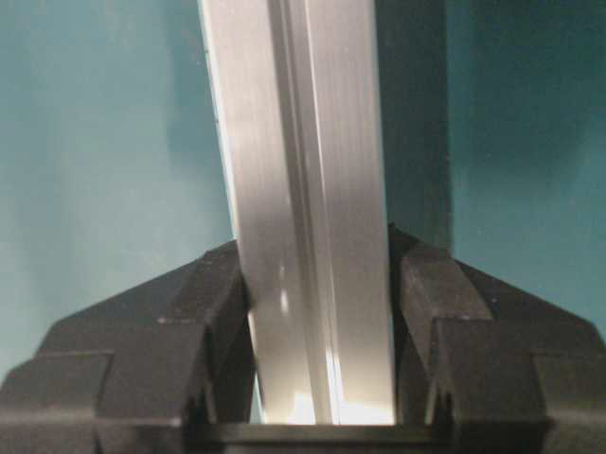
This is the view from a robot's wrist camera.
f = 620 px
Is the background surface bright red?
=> No, it's teal.
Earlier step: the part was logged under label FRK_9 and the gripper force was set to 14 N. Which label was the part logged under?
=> The part was logged under label FRK_9.
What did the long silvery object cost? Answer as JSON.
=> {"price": null, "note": "can't tell from the photo"}
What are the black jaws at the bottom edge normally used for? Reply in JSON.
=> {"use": "gripping and holding objects"}
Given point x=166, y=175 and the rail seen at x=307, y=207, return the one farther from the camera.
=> point x=166, y=175
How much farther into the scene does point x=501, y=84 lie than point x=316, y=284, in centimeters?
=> 3.8
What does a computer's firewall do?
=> A firewall monitors network traffic and blocks connections that break its security rules.
